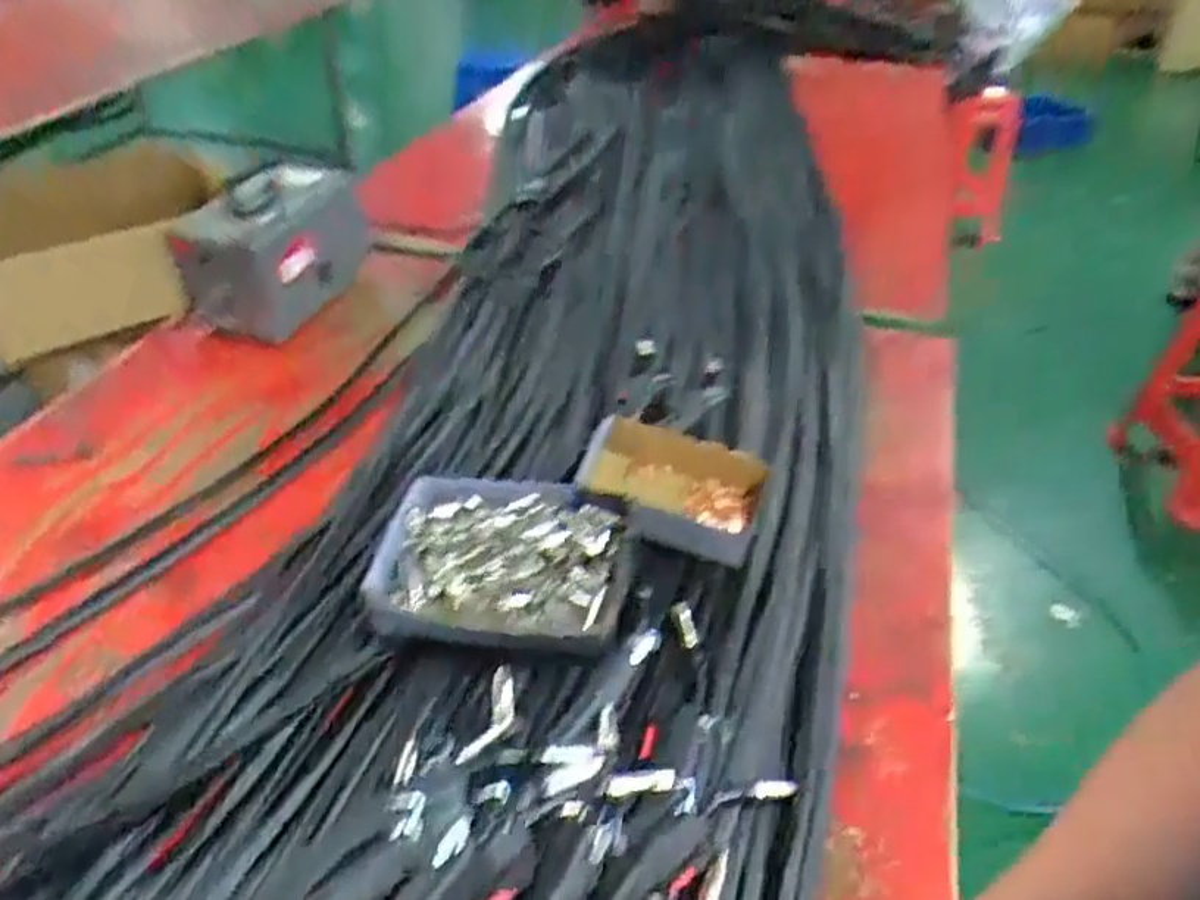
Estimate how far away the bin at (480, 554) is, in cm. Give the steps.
Opposite edges: (373, 553), (633, 573)
Actual size: about 26.9 cm
Apparent size = sqrt((633 - 373)^2 + (573 - 553)^2) = 261 px
Focal length: about 870 px
Distance = focal length * actual size / apparent size = 870 * 26.9 / 261 = 89.7 cm
